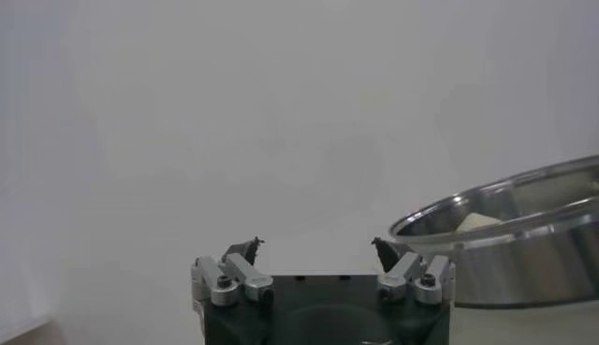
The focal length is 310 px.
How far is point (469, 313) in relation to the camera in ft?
0.891

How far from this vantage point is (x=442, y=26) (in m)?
0.511

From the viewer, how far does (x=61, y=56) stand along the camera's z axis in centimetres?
56.5

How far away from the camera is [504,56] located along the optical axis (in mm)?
504

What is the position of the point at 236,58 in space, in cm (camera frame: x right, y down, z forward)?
(-11.5, -20.3, 54.4)

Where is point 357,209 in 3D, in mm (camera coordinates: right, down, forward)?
(100, 62, 541)

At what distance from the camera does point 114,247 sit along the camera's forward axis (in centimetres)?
57.7

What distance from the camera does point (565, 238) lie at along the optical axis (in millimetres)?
224

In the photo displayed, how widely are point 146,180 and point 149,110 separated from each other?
129 mm

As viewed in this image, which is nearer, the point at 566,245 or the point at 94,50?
the point at 566,245

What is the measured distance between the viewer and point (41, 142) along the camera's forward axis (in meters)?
0.577

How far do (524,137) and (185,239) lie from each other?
0.615m

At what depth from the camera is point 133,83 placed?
55.9 cm

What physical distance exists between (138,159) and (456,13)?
61.2cm

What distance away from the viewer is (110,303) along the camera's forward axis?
581 mm

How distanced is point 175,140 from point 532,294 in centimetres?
54.3

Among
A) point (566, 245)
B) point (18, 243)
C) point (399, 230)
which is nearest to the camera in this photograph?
point (566, 245)

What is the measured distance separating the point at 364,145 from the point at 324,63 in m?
0.159

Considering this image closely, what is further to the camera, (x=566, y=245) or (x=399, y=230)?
(x=399, y=230)

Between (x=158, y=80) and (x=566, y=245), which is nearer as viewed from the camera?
(x=566, y=245)

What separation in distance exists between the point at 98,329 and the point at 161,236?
0.731 ft

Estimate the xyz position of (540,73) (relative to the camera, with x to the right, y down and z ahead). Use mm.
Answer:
(393, -164, 500)

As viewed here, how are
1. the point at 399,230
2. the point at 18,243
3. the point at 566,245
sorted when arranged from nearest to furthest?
the point at 566,245 → the point at 399,230 → the point at 18,243
